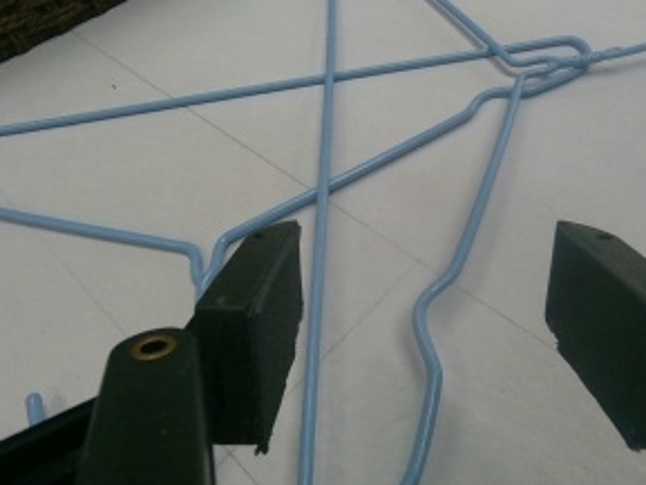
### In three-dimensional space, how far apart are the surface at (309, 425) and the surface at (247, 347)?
0.093 metres

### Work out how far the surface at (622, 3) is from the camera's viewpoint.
0.268 metres

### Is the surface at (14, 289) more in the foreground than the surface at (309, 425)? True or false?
False

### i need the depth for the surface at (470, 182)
0.204 metres

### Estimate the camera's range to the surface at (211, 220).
0.215 metres

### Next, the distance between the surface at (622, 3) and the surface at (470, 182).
0.176 metres

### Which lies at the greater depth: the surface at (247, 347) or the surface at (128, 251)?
The surface at (128, 251)

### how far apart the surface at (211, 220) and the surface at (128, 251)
0.035 metres

